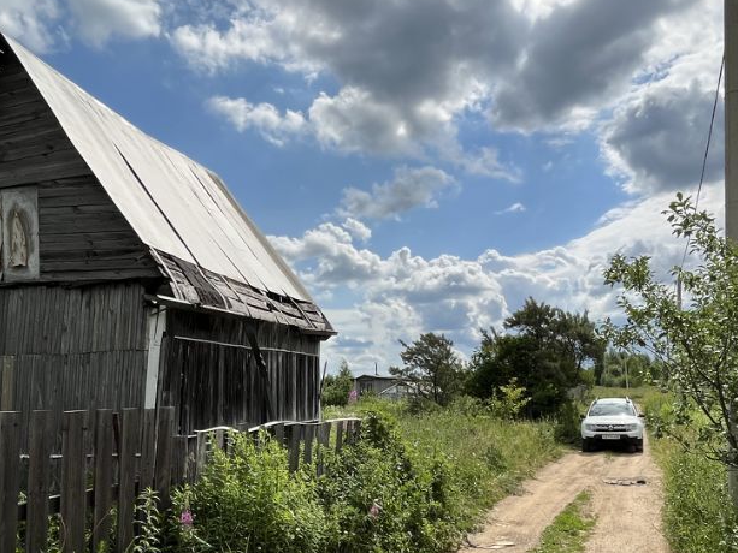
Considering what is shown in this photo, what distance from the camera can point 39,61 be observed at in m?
11.6

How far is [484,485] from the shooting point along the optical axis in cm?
1391

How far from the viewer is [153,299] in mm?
9289

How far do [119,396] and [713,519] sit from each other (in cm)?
744

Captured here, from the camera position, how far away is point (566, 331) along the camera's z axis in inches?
1239

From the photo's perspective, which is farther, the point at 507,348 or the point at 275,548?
the point at 507,348

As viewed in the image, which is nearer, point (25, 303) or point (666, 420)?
point (666, 420)

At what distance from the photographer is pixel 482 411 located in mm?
26019

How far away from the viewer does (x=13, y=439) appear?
5359 mm

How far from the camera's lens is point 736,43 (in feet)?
29.7

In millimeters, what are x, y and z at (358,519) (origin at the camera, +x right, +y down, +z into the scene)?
(-121, 2748, 9030)

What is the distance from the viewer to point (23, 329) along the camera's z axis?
33.2ft

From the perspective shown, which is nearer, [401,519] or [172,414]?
[172,414]

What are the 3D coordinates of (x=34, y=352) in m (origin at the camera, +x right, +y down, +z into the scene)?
(-4.24, 0.95, 10.01)

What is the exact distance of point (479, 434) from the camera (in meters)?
18.9

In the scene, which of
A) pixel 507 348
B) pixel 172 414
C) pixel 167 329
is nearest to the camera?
pixel 172 414

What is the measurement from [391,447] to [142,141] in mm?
7263

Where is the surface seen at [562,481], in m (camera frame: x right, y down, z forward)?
(4.15, 4.36, 16.90)

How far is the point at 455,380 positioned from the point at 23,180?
22854mm

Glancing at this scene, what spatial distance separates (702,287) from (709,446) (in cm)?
176

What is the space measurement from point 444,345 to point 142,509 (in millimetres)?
25954

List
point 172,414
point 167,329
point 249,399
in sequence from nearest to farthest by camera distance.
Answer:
1. point 172,414
2. point 167,329
3. point 249,399

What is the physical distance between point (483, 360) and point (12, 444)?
86.8 ft
